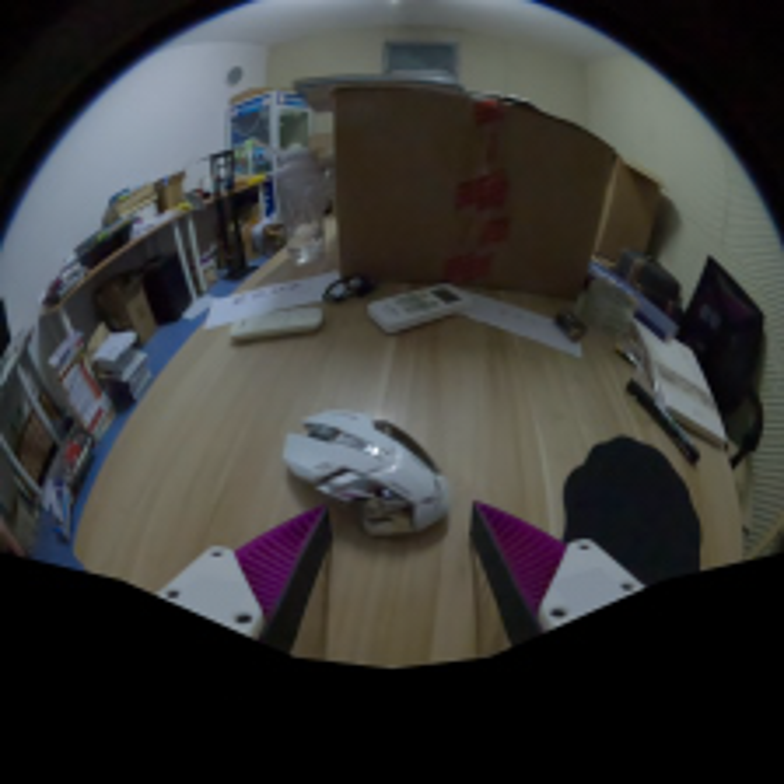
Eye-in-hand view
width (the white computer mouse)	5.5 centimeters.
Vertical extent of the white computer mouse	4.2 centimeters.
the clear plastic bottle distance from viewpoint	41.0 centimeters.
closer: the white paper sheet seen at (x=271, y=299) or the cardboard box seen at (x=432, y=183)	The cardboard box.
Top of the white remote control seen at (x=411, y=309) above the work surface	1.9 centimeters.
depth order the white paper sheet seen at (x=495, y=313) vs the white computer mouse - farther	The white paper sheet.
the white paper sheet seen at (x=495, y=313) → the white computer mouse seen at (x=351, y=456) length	30.4 centimeters.
